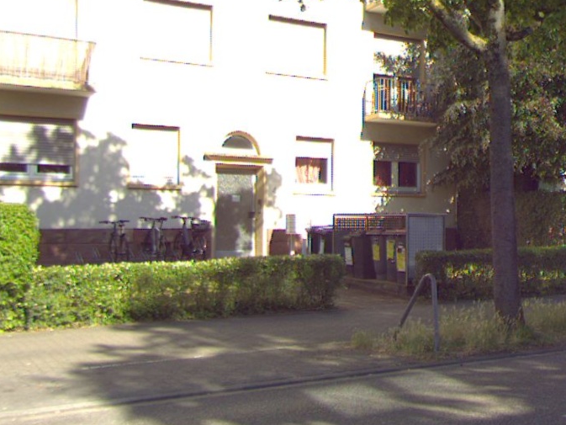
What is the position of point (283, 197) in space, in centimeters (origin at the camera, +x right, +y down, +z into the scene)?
(10, -39, 2204)

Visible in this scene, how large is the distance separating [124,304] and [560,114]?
467 inches

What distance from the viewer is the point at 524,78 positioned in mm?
20222

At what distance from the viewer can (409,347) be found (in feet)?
32.0

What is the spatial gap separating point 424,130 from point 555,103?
4463 millimetres

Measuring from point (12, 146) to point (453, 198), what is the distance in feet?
38.5

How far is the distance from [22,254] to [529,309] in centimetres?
691

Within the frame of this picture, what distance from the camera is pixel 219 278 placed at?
13.6 meters

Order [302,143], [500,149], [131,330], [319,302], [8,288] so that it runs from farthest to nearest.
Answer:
1. [302,143]
2. [319,302]
3. [8,288]
4. [131,330]
5. [500,149]

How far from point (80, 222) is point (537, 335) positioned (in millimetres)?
12518

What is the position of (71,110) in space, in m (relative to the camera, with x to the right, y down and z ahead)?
(-4.60, -2.21, 19.98)

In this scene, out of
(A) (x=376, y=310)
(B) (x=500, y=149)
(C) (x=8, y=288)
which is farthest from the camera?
(A) (x=376, y=310)

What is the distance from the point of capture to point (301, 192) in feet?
73.0

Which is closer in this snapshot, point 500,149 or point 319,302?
point 500,149

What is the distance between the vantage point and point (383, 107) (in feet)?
76.4

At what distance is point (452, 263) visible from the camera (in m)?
15.3

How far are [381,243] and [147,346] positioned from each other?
750 cm

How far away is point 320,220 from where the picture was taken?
22516mm

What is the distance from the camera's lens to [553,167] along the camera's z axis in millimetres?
22912

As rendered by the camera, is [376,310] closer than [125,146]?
Yes

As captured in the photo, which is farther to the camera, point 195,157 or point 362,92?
point 362,92

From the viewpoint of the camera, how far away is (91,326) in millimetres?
12041

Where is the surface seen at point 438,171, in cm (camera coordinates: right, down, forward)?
(458, -117, 2400)
